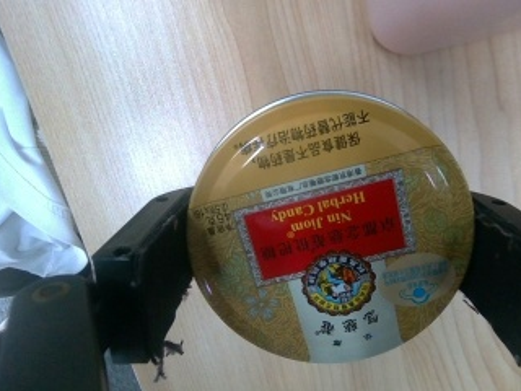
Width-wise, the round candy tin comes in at 7 centimeters.
